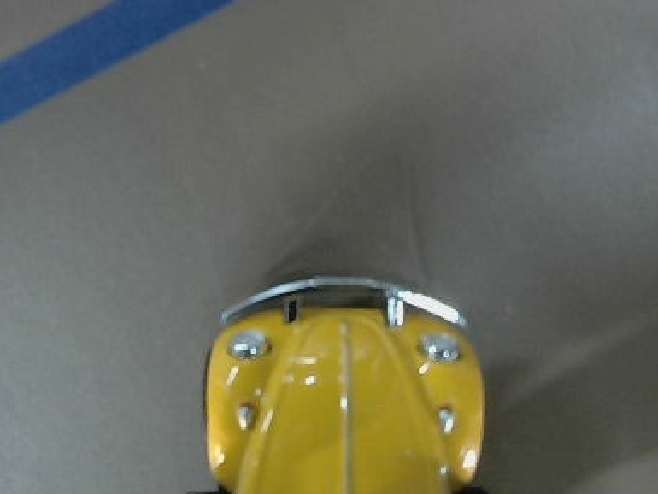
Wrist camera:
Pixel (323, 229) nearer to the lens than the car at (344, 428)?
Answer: no
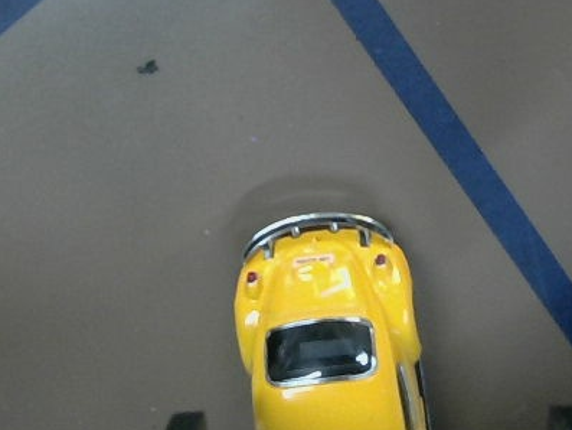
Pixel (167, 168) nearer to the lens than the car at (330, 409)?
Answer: no
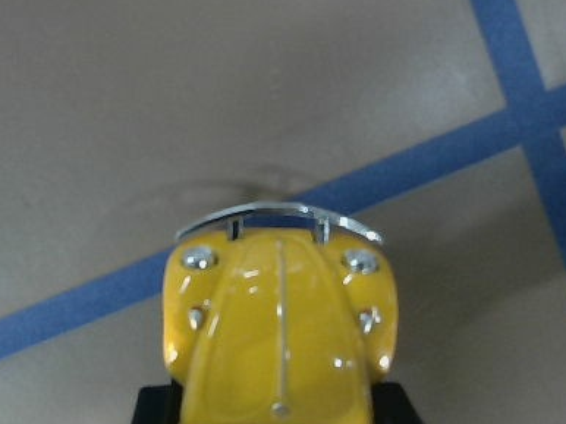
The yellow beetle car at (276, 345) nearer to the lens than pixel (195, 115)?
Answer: yes
